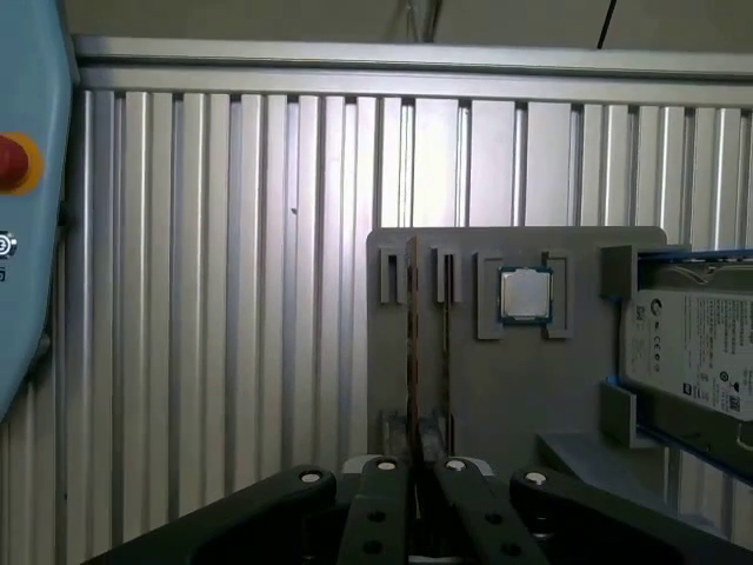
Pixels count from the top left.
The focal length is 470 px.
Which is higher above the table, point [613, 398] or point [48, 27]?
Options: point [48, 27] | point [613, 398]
point [48, 27]
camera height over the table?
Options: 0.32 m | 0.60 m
0.32 m
